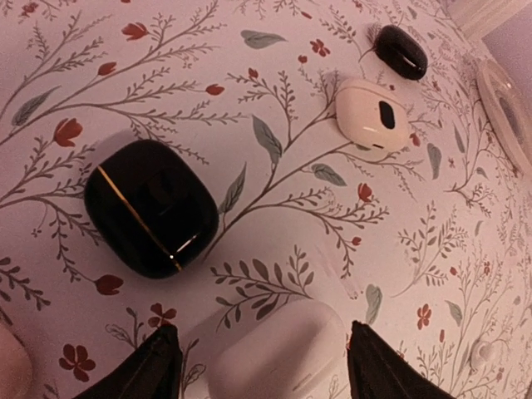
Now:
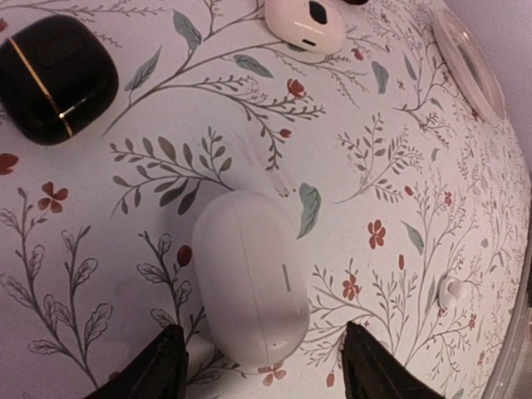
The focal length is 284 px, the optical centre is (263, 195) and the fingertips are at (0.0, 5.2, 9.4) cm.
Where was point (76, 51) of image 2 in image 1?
[182, 195]
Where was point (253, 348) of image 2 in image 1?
out of view
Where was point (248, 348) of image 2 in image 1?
out of view
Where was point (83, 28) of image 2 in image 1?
[178, 161]
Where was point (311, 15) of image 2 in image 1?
[381, 121]
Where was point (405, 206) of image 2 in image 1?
[449, 286]
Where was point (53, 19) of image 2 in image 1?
[143, 146]
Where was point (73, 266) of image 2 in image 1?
[184, 370]
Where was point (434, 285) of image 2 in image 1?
[468, 350]
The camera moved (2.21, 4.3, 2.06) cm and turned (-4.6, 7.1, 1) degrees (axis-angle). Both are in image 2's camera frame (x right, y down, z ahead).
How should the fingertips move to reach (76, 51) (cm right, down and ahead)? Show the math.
Match in image 1: (182, 195)
Lens distortion: too large to triangulate
Estimated depth ~ 7.7 cm
Right of the camera ~ -6.7 cm
Down from the camera ~ -5.2 cm
Offset = (right, down, depth) - fingertips = (-6.7, -5.2, 7.7) - (0.0, 5.2, 9.4) = (-6.7, -10.4, -1.7) cm
Between the fingers? no
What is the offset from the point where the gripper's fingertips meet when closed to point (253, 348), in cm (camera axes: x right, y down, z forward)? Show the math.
Match in image 1: out of view, so can't triangulate
Estimated depth ~ 8.5 cm
Right of the camera ~ -0.3 cm
Down from the camera ~ 5.1 cm
Offset = (right, down, depth) - fingertips = (-0.3, 5.1, 8.5) - (0.0, 5.2, 9.4) = (-0.3, -0.1, -0.9) cm
Between the fingers? yes
